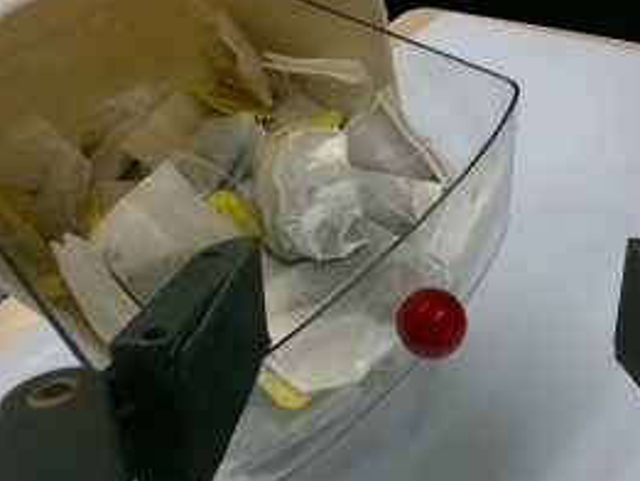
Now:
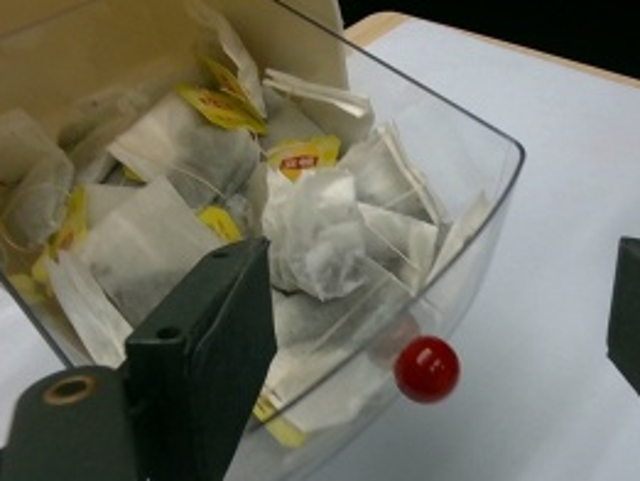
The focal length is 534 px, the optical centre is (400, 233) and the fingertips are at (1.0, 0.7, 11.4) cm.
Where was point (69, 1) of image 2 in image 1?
[85, 8]
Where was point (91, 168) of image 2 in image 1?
[109, 167]
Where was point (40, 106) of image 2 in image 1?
[59, 112]
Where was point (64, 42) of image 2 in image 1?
[80, 49]
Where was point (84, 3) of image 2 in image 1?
[97, 9]
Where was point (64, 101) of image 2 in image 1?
[83, 108]
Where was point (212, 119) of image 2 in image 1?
[216, 107]
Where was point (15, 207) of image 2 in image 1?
[40, 210]
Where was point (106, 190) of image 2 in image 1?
[121, 185]
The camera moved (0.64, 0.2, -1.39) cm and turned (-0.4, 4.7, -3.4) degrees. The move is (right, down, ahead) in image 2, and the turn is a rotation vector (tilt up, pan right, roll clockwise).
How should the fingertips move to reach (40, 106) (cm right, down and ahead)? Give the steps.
Match in image 1: (59, 112)
Lens distortion: too large to triangulate
Depth ≈ 18.9 cm
Right of the camera ≈ -12.9 cm
Down from the camera ≈ -4.5 cm
From the fingertips = (right, down, depth) − fingertips = (-12.9, -4.5, 18.9) − (1.0, 0.7, 11.4) = (-13.9, -5.2, 7.5) cm
Would the fingertips close on that exact spot? no
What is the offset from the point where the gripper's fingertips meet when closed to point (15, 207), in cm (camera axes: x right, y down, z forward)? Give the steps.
Match in image 1: (40, 210)
Lens distortion: too large to triangulate
Depth ≈ 18.0 cm
Right of the camera = (x − centre x) × depth ÷ focal length = (15 − 400) × 18.0 ÷ 534 = -13.0 cm
Down from the camera = (y − centre y) × depth ÷ focal length = (207 − 233) × 18.0 ÷ 534 = -0.9 cm
From the fingertips = (right, down, depth) − fingertips = (-13.0, -0.9, 18.0) − (1.0, 0.7, 11.4) = (-14.0, -1.6, 6.6) cm
Would the fingertips close on that exact spot? no
